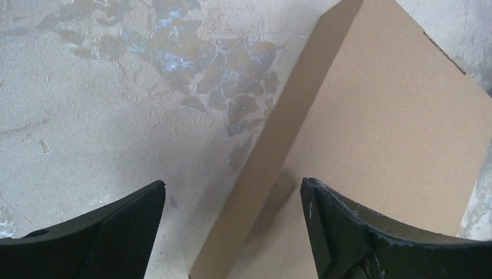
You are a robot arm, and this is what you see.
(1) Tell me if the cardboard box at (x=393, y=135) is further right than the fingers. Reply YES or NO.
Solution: YES
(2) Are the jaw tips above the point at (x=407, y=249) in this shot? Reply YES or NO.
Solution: YES
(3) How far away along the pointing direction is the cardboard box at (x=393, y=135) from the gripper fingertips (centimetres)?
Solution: 4.8
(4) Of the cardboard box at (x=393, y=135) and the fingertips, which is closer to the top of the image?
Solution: the cardboard box at (x=393, y=135)
